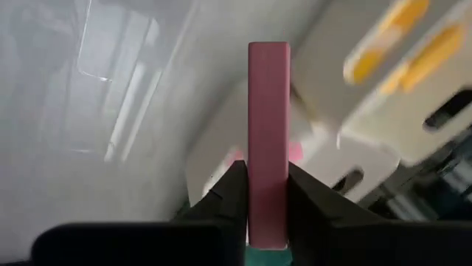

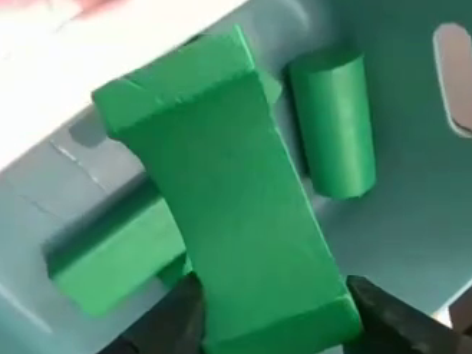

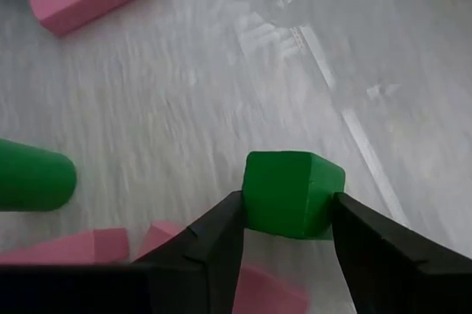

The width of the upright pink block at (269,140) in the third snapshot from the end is 0.5 inches.
